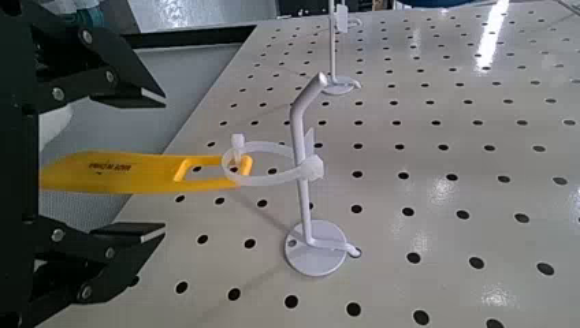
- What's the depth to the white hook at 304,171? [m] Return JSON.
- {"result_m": 0.11}
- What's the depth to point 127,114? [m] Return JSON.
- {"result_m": 0.35}
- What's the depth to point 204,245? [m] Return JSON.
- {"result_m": 0.17}
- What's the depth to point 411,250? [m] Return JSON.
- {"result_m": 0.15}
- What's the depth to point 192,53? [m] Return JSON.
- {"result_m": 0.48}
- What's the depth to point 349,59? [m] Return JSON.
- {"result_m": 0.32}
